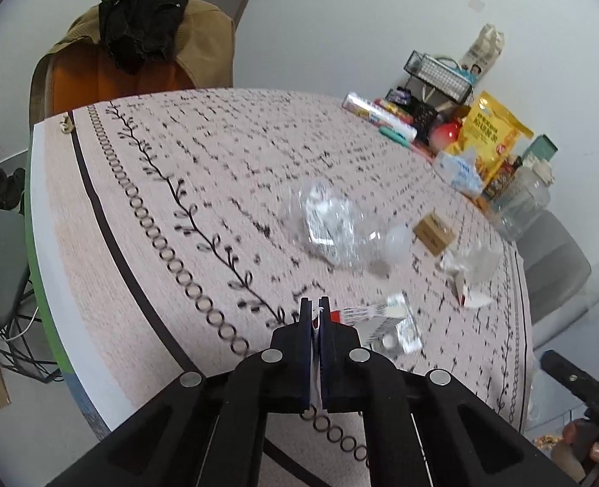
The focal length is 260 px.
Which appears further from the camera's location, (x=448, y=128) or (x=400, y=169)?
(x=448, y=128)

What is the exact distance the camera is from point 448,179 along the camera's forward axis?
1.706 feet

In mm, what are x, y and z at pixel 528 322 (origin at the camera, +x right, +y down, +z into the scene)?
(392, 139, 302)

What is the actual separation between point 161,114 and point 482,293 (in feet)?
1.568

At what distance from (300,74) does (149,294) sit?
1.392 m

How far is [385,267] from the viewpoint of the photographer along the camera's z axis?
233mm

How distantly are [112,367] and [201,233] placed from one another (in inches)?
4.35

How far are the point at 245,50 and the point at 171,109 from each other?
1.489 m

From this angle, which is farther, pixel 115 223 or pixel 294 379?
pixel 115 223

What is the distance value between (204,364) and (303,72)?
1.414 meters

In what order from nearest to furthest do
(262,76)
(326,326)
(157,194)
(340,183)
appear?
(326,326) < (157,194) < (340,183) < (262,76)

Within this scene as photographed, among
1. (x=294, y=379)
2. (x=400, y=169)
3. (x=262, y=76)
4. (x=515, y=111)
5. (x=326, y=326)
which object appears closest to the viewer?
(x=294, y=379)

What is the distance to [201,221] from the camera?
0.606ft

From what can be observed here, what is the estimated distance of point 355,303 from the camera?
0.624ft

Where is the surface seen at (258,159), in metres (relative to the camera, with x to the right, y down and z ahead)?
(-0.045, -0.090, 0.269)

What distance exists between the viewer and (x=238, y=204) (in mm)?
212

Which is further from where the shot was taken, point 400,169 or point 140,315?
point 400,169

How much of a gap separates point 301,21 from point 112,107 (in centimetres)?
131.1

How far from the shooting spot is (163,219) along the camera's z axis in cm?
17.1

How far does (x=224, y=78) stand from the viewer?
1.742ft

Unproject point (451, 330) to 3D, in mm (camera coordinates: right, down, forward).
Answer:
(147, 86, 211)

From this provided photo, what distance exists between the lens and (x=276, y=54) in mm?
1196

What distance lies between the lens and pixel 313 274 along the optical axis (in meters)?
0.194
